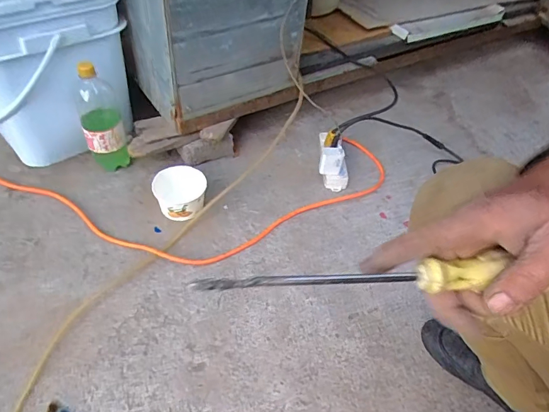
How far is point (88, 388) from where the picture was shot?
0.59 meters

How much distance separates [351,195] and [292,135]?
0.24m

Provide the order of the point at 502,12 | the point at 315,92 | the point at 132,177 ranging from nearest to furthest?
the point at 132,177, the point at 315,92, the point at 502,12

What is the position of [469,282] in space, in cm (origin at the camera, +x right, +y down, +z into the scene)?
(13.1, 5.1, 26.5)

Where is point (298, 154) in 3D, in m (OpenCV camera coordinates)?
(0.058, -0.127, 0.972)

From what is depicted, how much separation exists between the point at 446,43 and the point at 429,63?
0.293 ft

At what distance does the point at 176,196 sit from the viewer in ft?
2.50

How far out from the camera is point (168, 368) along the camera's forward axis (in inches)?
24.04

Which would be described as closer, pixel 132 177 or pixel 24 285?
pixel 24 285

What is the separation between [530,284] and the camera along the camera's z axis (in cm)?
24.2

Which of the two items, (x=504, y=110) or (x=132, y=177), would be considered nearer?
(x=132, y=177)

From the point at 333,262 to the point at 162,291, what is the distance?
32.2 centimetres

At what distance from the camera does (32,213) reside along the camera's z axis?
78.3 cm

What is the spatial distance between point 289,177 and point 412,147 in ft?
1.14

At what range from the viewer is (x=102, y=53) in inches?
30.99

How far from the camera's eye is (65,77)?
2.398 feet

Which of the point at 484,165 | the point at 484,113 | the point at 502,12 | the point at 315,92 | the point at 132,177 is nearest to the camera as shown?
the point at 484,165

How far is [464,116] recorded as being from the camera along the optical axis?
1129 millimetres

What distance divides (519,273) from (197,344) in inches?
20.08

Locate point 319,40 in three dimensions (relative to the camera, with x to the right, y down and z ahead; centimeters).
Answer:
(12.2, -44.9, 107.5)

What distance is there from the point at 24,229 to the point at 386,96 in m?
1.01

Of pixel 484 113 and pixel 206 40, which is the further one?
pixel 484 113

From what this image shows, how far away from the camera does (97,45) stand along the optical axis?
77.3 cm
